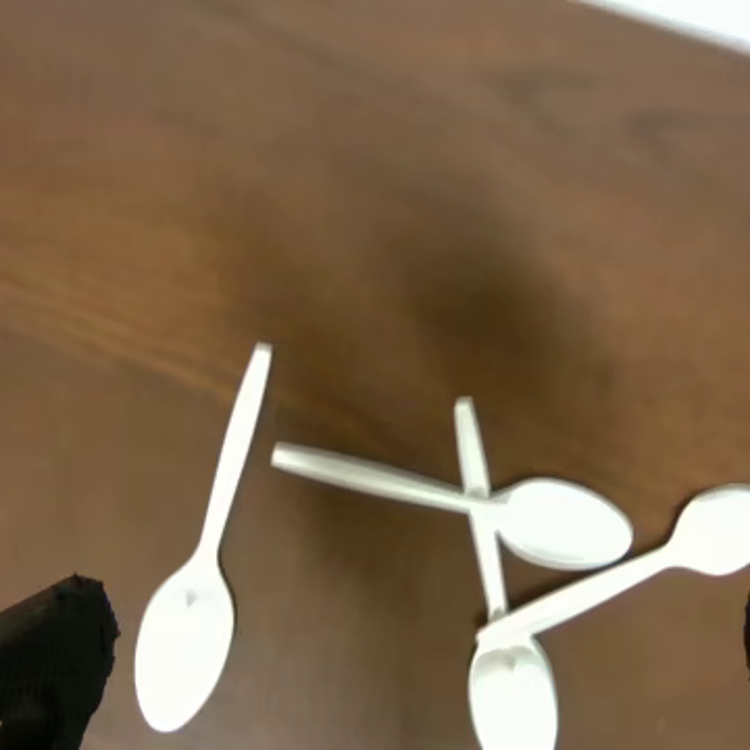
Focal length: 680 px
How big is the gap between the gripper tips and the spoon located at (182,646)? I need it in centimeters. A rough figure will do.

around 22 centimeters

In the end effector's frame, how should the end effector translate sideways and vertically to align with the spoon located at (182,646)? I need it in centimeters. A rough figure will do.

10 centimeters to the left, then 15 centimeters down

